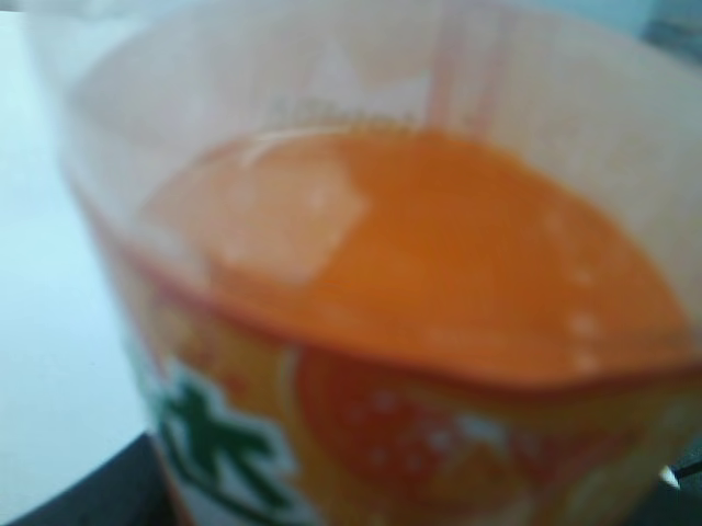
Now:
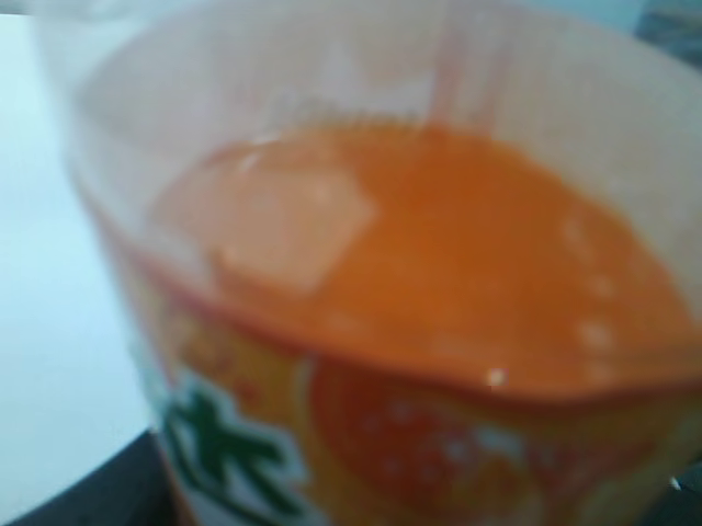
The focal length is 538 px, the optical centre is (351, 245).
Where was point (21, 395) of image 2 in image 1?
[25, 392]
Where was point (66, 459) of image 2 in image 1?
[69, 458]
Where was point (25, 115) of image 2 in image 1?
[33, 113]
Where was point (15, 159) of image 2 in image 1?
[22, 157]
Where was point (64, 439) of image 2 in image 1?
[67, 438]
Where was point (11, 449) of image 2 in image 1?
[15, 447]
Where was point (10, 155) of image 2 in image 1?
[17, 153]
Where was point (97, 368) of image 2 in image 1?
[101, 367]
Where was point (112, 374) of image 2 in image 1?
[116, 373]
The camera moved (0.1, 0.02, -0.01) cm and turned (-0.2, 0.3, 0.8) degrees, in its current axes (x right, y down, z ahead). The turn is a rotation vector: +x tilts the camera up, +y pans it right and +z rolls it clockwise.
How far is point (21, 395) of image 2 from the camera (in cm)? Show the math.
In image 1: (25, 392)
Lens distortion: small
Corrected for the turn = (25, 392) rotated by (0.2, -0.3, -0.8) degrees = (24, 395)
Disparity in x = 24 - 21 = 3 px, too small to triangulate
Depth ≈ 19.3 cm
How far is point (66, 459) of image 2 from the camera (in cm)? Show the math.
In image 1: (69, 458)
Lens distortion: small
Corrected for the turn = (69, 458) rotated by (0.2, -0.3, -0.8) degrees = (69, 460)
Disparity in x = 69 - 66 = 3 px, too small to triangulate
Depth ≈ 17.6 cm
